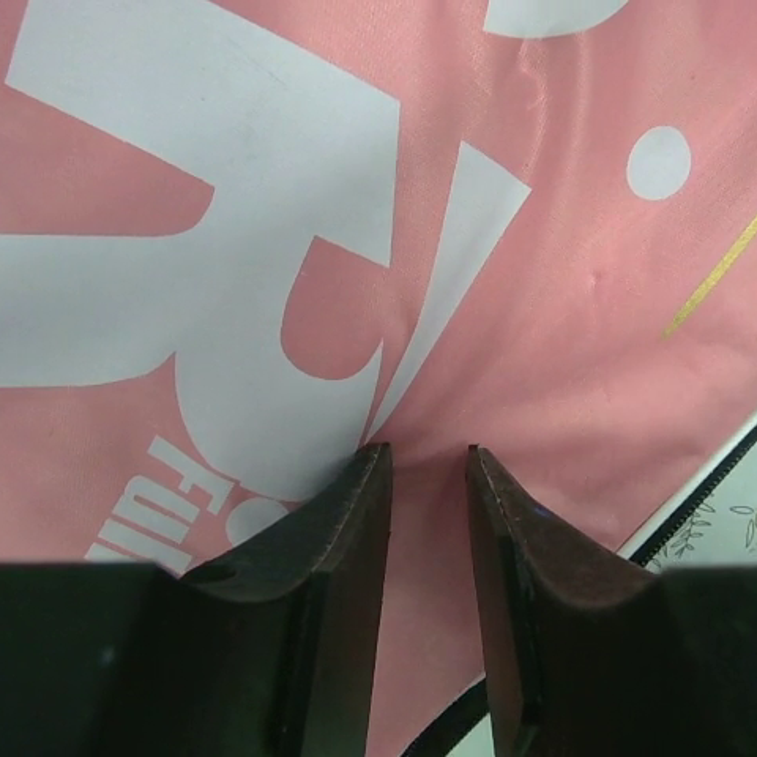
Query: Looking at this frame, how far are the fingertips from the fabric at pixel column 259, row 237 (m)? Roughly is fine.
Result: 0.06
